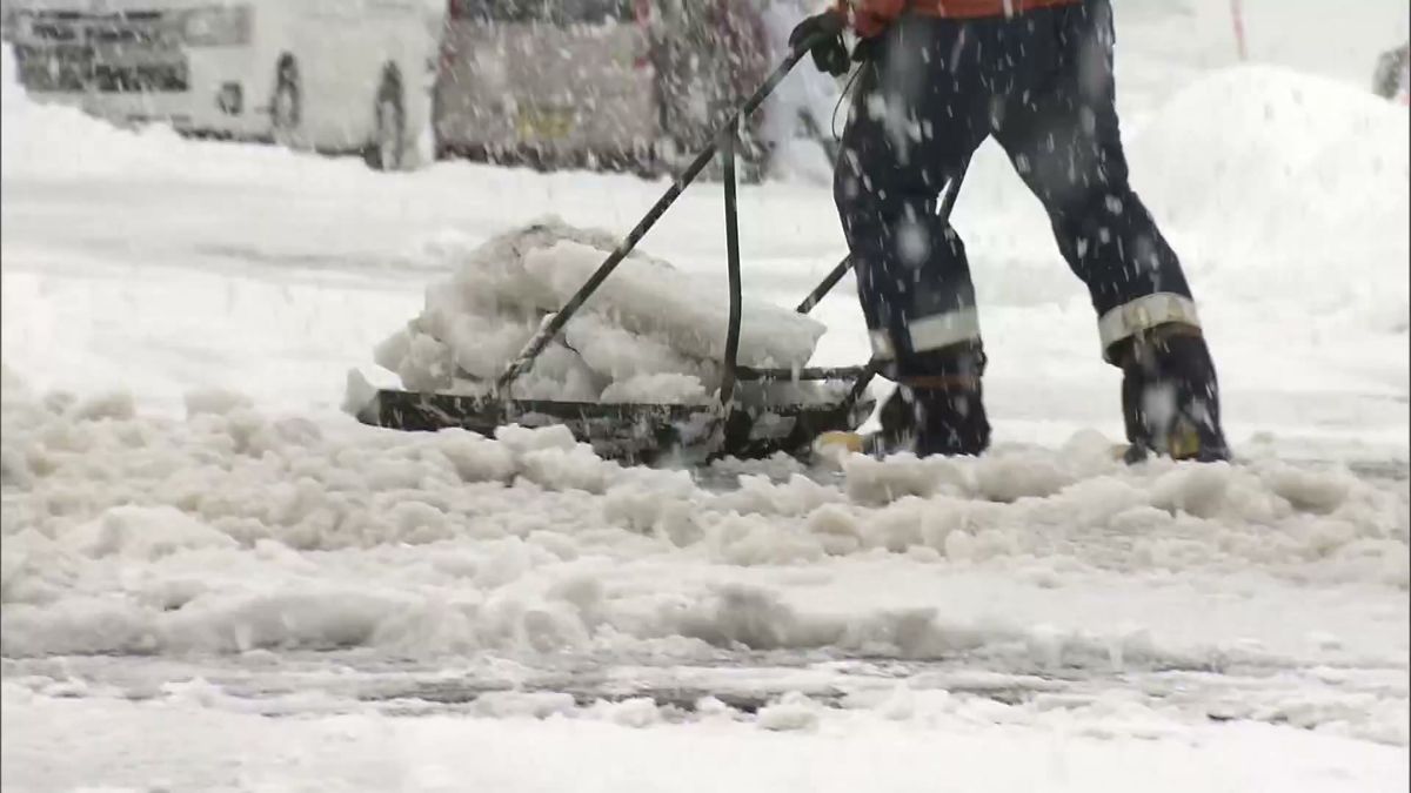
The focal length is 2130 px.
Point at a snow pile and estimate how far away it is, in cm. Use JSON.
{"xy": [600, 342], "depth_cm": 445.4}
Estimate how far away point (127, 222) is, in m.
5.036
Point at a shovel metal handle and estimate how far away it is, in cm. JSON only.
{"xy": [644, 222], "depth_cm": 442.5}
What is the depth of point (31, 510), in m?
4.650
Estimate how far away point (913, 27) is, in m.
4.096
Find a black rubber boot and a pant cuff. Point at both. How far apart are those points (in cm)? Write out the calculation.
Black rubber boot: pixel (1171, 395), depth ≈ 441.9 cm
Pant cuff: pixel (1143, 317), depth ≈ 433.5 cm
Gap in the image plane ≈ 17.5 cm
Depth gap = 441.9 - 433.5 = 8.4 cm
Total distance = √(gap in the image plane² + depth gap²) = √(17.5² + 8.4²) = 19.4 cm
